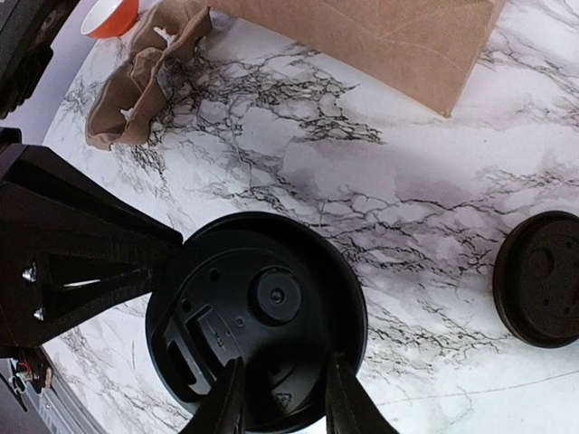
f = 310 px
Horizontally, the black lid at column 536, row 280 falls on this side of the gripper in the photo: right
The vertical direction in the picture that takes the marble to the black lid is down.
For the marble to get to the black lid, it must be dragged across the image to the right.
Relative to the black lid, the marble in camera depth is farther.
